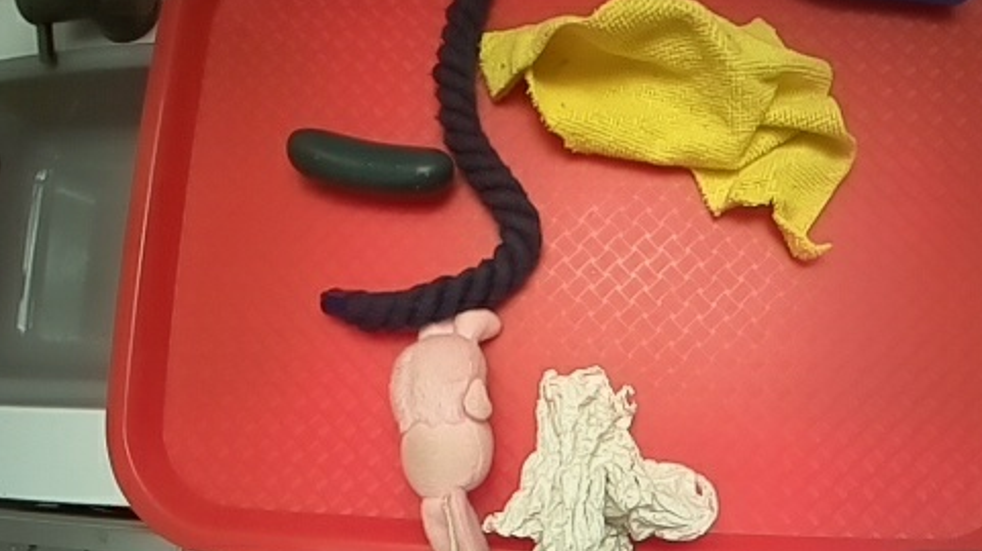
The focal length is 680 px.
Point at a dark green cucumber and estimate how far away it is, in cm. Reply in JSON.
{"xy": [370, 164], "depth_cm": 28.0}
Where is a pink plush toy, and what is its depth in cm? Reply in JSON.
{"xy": [444, 417], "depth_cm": 25.6}
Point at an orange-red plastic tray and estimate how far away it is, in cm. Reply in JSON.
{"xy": [929, 429], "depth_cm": 28.5}
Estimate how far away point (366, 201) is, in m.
0.30
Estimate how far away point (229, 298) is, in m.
0.30
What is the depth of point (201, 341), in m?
0.29
